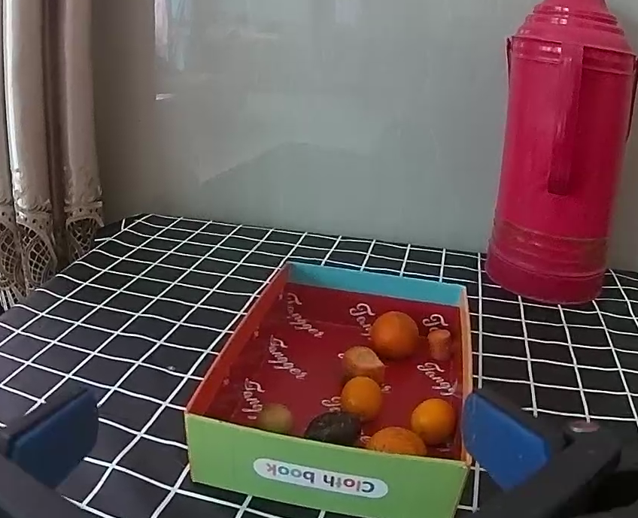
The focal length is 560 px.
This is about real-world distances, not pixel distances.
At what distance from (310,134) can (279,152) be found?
5.0cm

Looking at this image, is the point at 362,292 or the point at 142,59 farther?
the point at 142,59

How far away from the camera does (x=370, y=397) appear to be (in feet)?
1.254

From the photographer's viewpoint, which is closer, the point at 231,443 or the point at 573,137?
the point at 231,443

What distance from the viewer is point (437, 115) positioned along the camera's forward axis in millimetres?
692

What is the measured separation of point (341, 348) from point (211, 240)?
11.53 inches

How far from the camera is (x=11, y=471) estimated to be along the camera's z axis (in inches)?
2.83

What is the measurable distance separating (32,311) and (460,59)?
576 millimetres

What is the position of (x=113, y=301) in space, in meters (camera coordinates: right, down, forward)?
(-0.207, 0.044, 0.543)

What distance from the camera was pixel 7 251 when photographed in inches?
28.29

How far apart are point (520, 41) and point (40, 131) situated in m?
0.611

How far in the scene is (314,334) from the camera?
1.644ft

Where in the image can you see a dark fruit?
(332, 428)

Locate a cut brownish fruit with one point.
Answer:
(363, 362)

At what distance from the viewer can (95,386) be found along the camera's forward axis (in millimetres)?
409

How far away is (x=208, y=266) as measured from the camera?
634 millimetres

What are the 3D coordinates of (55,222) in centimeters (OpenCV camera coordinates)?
(-37.2, -5.2, 73.3)

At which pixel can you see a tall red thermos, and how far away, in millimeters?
(560, 143), 510 millimeters

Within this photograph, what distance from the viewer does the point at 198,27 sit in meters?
0.722

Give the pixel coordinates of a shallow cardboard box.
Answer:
(327, 477)

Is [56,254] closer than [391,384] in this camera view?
No
